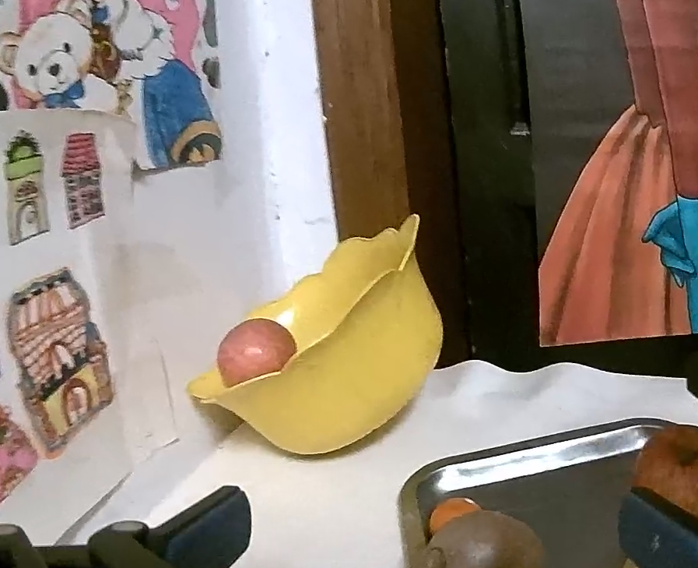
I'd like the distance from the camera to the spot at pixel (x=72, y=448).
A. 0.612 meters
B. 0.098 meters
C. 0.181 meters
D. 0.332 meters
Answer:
D
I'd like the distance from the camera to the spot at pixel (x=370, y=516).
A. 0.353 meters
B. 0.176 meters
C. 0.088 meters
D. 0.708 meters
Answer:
A
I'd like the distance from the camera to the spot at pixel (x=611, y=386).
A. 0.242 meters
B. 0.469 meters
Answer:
B
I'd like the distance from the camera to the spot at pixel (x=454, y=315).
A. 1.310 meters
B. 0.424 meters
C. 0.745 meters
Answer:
C
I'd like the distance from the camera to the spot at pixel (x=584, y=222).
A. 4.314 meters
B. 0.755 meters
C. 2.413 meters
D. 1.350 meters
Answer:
B
